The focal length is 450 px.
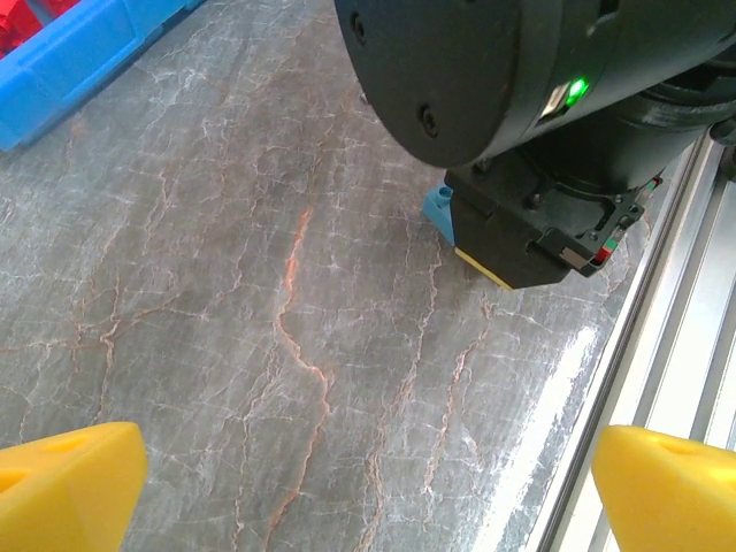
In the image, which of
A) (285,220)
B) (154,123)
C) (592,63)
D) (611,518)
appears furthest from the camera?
(154,123)

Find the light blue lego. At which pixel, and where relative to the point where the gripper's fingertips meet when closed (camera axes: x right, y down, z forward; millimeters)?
[438, 211], offset (44, -73, 172)

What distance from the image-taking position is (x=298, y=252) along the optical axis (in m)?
0.27

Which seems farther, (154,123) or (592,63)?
(154,123)

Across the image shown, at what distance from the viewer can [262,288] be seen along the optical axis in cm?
26.1

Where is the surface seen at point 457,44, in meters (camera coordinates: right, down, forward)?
(0.014, -0.034, 0.066)

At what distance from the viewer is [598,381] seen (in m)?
0.25

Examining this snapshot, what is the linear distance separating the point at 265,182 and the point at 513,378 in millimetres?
190

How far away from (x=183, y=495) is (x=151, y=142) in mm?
216

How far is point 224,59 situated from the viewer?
0.32 metres

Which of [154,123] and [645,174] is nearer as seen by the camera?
[645,174]

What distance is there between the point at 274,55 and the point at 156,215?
0.483 ft

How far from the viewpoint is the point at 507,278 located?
0.721 ft

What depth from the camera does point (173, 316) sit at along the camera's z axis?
252 millimetres

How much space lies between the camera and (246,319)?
25.4cm

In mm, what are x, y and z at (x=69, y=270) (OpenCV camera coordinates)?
(-170, -4, 260)

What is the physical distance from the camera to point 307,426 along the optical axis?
0.23 meters

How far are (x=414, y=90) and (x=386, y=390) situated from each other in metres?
0.19
